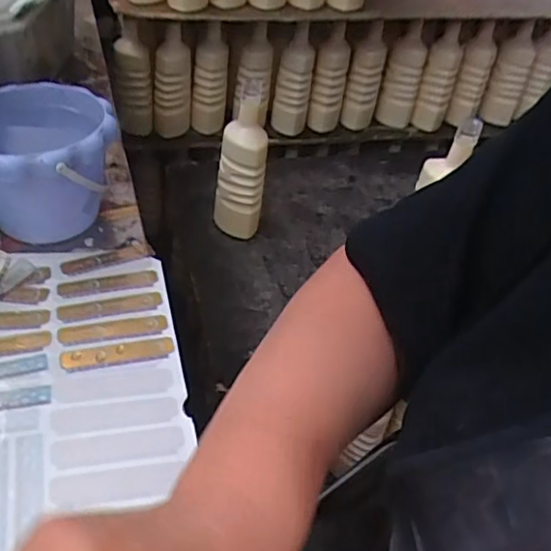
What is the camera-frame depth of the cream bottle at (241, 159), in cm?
99.0
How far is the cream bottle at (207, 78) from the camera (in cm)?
132.4
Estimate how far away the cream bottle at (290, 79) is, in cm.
141.2
